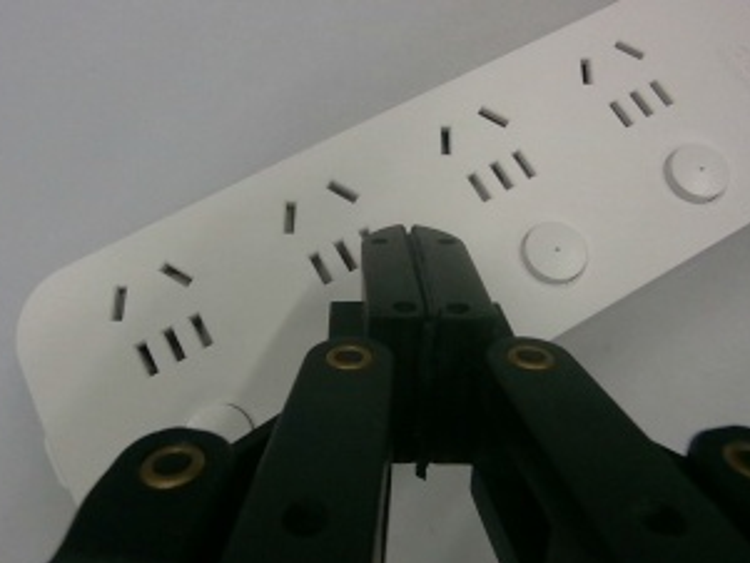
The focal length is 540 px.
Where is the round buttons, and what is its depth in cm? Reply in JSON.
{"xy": [554, 252], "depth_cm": 12.3}
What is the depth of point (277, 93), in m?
0.169
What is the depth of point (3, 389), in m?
0.143
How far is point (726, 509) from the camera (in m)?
0.056
